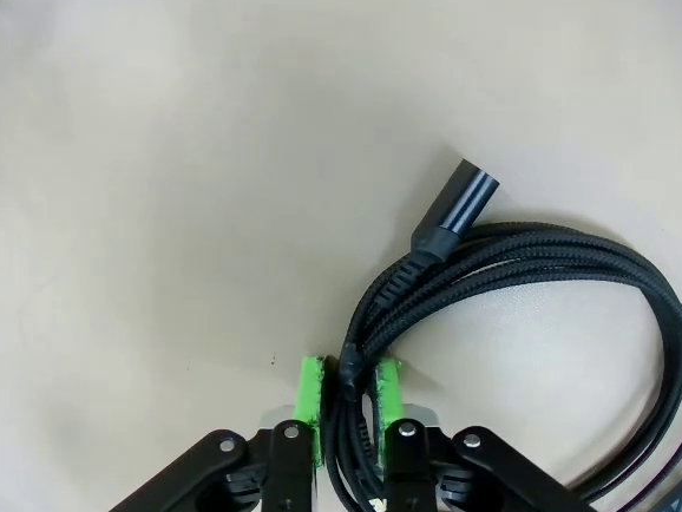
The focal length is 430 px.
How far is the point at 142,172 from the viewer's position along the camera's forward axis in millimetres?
143

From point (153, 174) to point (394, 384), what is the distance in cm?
11.1

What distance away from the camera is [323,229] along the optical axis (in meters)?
0.146

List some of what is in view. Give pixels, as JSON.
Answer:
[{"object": "coiled black cable", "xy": [532, 293]}]

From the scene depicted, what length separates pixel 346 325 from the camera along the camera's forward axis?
156 mm

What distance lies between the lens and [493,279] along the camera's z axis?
0.134 m

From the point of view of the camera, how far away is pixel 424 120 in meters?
0.133

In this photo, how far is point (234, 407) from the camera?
6.68 inches

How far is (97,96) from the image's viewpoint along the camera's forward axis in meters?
0.136

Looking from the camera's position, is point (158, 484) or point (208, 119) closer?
point (158, 484)

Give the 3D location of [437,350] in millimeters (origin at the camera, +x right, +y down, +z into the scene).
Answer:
(36, 36, 157)

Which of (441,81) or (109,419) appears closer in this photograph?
(441,81)

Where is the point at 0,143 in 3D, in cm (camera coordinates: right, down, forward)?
(-15.2, -5.1, 14.2)

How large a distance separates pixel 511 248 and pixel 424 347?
0.166ft

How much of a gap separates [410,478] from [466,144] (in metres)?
0.103

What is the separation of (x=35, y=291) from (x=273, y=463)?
14.7 centimetres

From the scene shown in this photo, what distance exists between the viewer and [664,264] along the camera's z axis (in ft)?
0.462

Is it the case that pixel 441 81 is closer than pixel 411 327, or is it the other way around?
pixel 441 81
